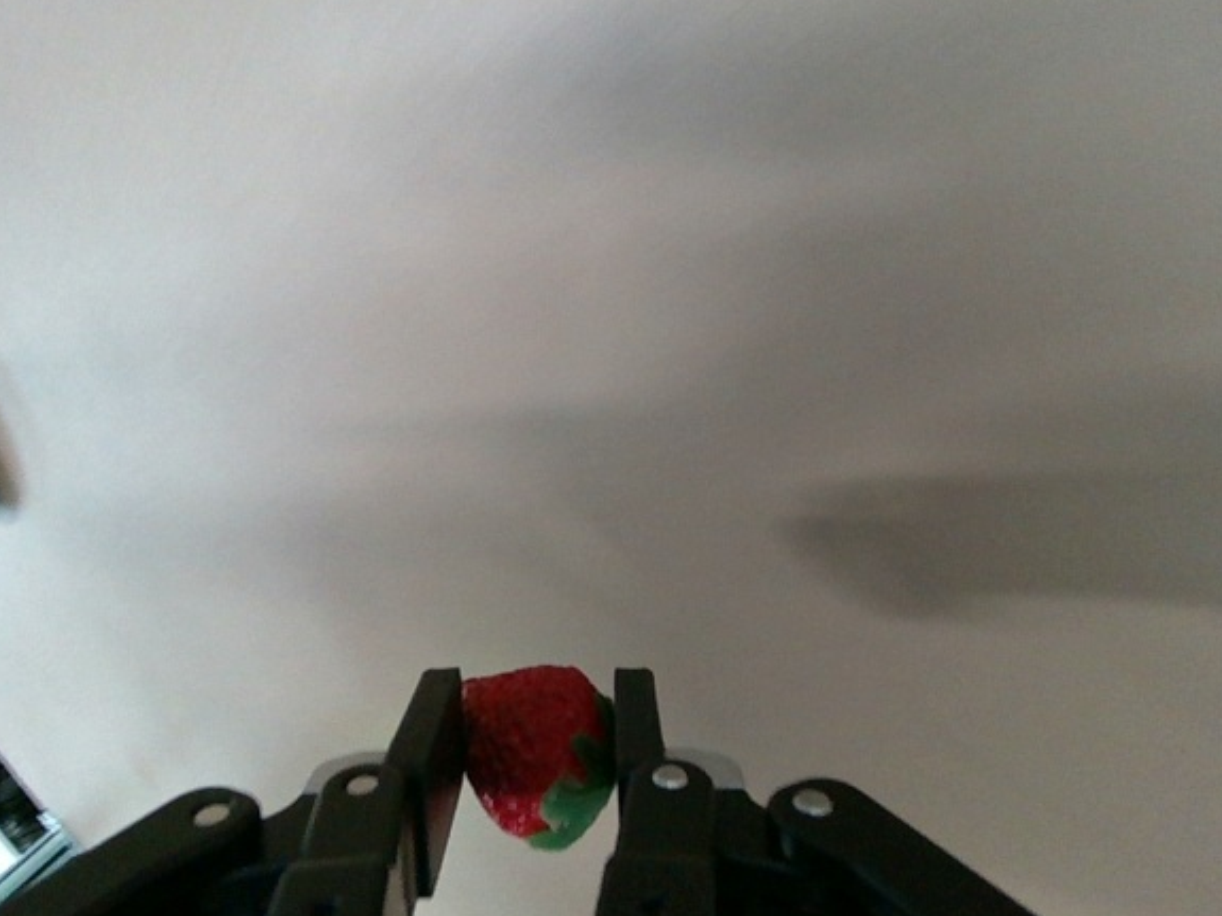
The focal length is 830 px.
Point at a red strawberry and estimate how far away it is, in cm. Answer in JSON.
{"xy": [536, 721], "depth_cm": 14.6}
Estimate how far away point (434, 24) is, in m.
0.190
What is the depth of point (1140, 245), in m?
0.139
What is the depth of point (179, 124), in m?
0.256
